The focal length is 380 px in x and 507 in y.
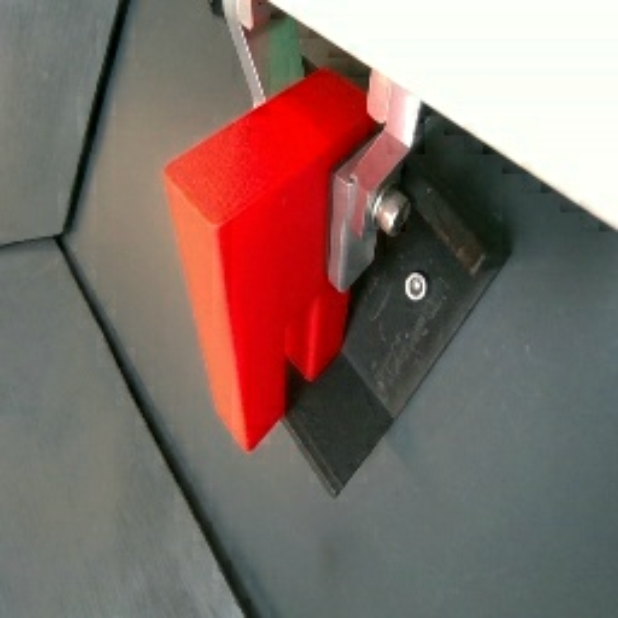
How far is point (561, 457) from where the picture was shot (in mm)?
153

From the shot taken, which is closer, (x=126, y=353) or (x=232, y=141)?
(x=232, y=141)

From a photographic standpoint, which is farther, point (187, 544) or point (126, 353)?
point (126, 353)

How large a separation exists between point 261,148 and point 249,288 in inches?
1.22

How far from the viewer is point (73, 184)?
327 millimetres

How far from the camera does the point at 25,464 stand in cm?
28.0

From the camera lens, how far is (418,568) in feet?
0.620

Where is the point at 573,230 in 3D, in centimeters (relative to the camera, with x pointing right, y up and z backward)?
(10.6, 2.3, -14.6)

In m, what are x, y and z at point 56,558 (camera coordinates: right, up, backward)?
(-0.169, -0.129, -0.257)

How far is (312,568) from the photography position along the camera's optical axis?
0.224 m

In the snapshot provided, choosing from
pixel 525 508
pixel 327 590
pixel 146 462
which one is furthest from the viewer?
pixel 146 462

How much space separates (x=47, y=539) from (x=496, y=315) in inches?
12.00

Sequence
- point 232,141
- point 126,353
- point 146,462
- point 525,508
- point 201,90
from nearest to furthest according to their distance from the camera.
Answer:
1. point 232,141
2. point 525,508
3. point 201,90
4. point 146,462
5. point 126,353

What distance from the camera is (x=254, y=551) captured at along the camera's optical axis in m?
0.249

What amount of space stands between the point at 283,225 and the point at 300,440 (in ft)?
0.307

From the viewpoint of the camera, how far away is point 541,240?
0.497 ft

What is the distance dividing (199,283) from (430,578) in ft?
0.520

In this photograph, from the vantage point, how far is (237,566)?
0.259 metres

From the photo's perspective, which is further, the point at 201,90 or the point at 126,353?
the point at 126,353

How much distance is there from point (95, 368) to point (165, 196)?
12.5 cm

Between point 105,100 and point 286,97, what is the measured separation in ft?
0.831

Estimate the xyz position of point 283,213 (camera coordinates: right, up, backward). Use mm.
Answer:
(-5, 21, -108)

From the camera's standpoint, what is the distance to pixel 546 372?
0.154 meters
